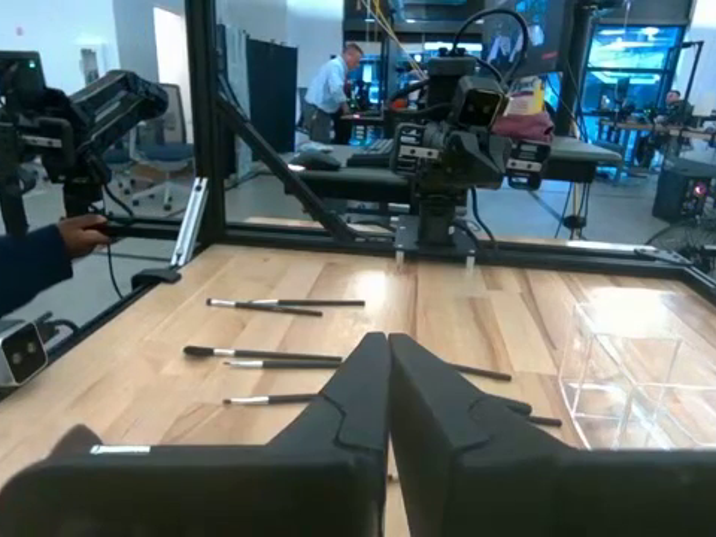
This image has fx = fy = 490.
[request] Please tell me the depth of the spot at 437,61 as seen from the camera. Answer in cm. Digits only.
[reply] 58.4
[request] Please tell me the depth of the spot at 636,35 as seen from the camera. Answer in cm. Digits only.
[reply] 457.0
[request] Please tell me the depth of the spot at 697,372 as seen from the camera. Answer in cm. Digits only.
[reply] 47.9
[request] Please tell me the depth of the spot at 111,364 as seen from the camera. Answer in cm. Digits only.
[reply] 43.7
